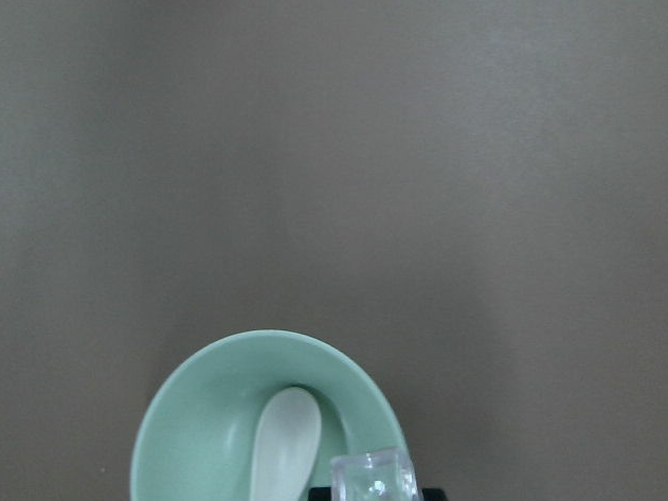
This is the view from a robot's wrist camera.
The camera sees point column 537, row 136 at a depth of 0.300 m.
As far as I can tell, point column 58, row 171 is 0.357 m from the camera.
In this image, the depth of point column 48, row 109 is roughly 0.372 m.
Between point column 587, row 447 and point column 548, row 75, the nearer to the camera turns out to be point column 587, row 447.
In camera coordinates, point column 524, row 268 has a depth of 0.282 m.
The depth at point column 185, row 164 is 0.339 m.
